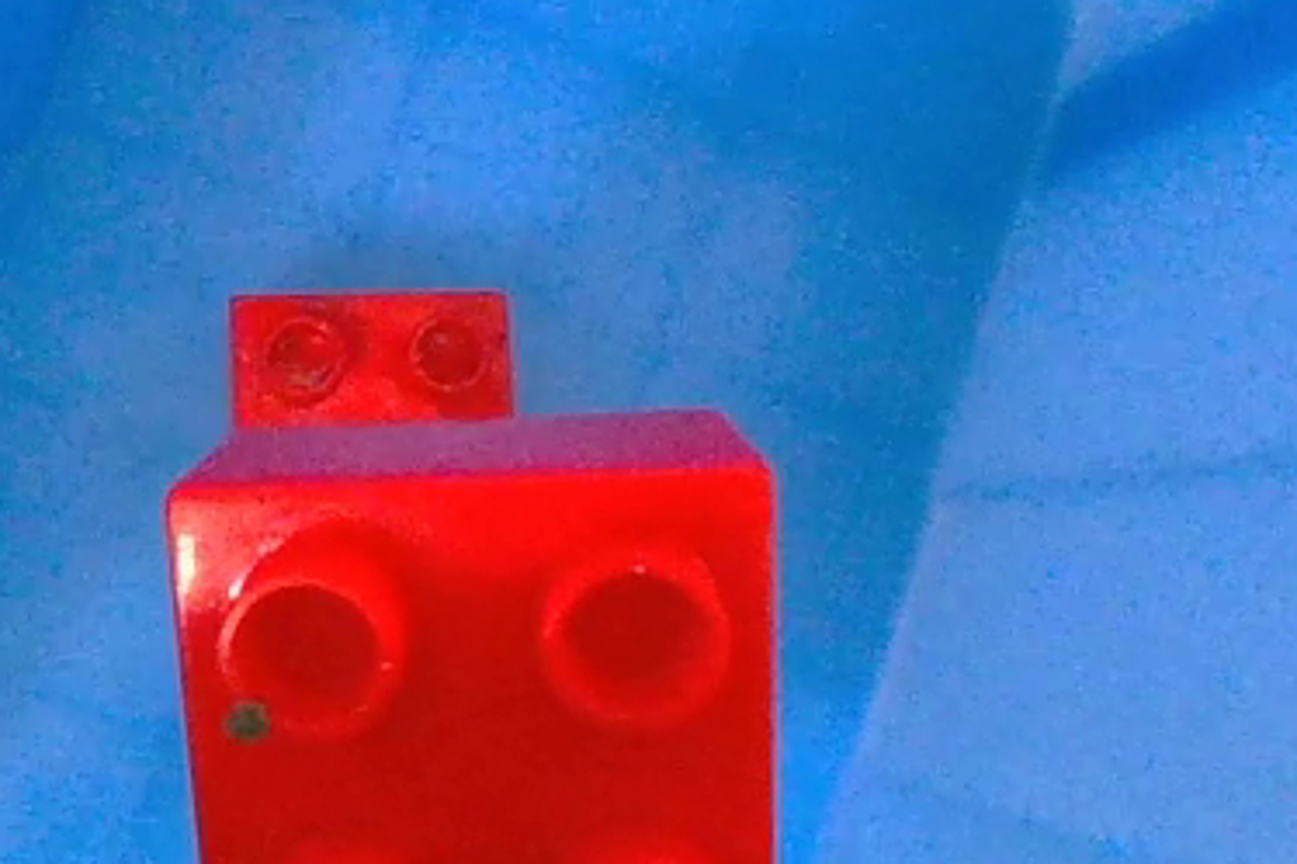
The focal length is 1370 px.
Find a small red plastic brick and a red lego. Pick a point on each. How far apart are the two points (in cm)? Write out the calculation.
Small red plastic brick: at (310, 355), depth ≈ 15.1 cm
Red lego: at (480, 643), depth ≈ 6.9 cm
Offset in the image plane ≈ 2.8 cm
Depth offset = 15.1 - 6.9 = 8.2 cm
Total distance = sqrt(offset in the image plane^2 + depth offset^2) = sqrt(2.8^2 + 8.2^2) = 8.7 cm
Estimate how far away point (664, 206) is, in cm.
18.0
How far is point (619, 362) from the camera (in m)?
0.178
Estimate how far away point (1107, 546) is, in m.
0.144
